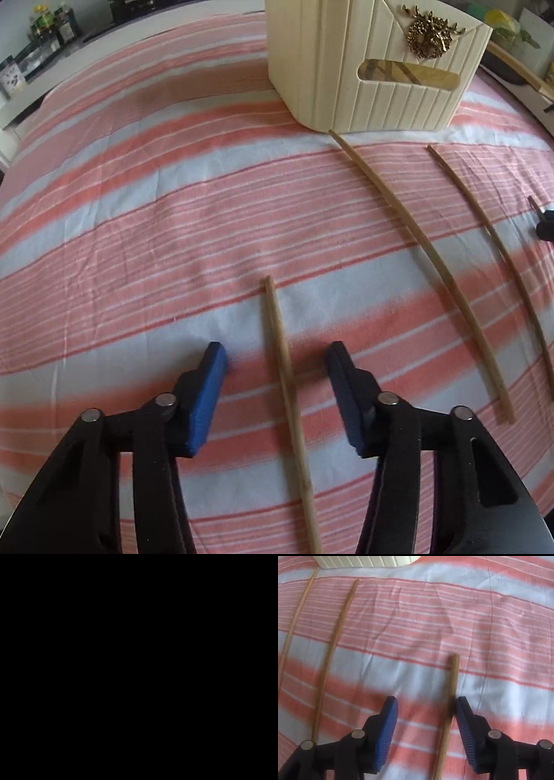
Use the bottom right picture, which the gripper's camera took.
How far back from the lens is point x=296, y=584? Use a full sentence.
Point x=296, y=584 is at a depth of 19.7 cm.
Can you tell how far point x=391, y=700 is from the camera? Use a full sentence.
In this image, the depth of point x=391, y=700 is roughly 12.0 cm.
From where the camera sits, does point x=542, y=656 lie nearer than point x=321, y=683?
yes
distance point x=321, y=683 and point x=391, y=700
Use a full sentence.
The vector from point x=321, y=683 to point x=391, y=700 has a length of 7.4 cm.
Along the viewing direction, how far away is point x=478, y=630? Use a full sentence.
Looking through the camera, point x=478, y=630 is about 13.5 cm away.
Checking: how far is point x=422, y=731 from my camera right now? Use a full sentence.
Measured from the camera, point x=422, y=731 is 12.1 cm away.
